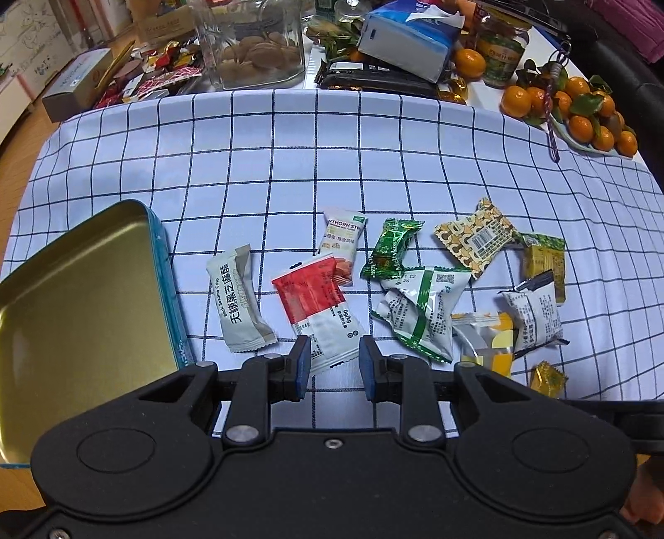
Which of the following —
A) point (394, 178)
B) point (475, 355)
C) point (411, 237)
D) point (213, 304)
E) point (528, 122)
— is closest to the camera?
point (475, 355)

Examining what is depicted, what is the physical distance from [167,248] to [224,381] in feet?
0.618

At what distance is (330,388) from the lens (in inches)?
7.94

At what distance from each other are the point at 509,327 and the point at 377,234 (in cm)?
12.9

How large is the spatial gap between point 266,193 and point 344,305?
0.128 m

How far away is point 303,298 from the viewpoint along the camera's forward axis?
211 mm

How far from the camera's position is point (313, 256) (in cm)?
22.9

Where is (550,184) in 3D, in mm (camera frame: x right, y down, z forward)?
(241, -97, 278)

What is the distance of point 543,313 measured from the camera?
0.630 ft

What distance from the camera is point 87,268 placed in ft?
0.775

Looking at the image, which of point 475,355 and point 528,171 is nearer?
point 475,355

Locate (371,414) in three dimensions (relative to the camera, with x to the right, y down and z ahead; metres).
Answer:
(0.024, 0.098, 0.194)

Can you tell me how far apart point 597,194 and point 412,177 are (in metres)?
0.256

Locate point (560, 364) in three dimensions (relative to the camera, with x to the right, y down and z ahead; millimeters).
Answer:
(189, 79, 201)

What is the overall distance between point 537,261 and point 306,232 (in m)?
0.192

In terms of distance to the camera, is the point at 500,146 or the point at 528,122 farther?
the point at 528,122

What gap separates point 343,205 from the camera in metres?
0.261

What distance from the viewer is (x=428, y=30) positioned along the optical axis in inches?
10.07

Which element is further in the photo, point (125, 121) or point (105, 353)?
point (125, 121)

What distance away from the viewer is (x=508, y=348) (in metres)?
0.195

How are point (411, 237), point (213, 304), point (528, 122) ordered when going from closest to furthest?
1. point (213, 304)
2. point (411, 237)
3. point (528, 122)

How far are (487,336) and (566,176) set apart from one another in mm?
244

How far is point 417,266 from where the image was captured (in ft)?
0.728
